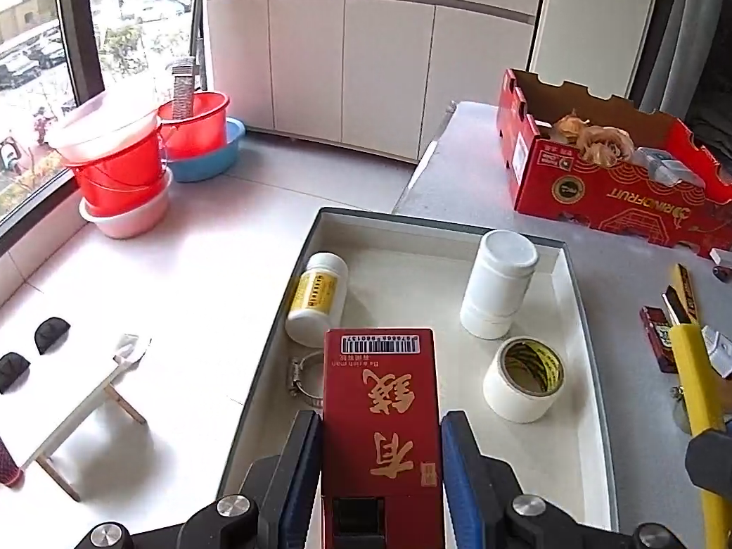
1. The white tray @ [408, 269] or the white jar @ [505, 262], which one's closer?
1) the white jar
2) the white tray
1
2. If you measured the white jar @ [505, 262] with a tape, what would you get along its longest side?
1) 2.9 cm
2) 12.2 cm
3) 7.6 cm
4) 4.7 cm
3
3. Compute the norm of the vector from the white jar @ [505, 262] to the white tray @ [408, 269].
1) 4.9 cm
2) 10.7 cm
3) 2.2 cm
2
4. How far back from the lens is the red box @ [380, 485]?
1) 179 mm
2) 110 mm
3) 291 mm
2
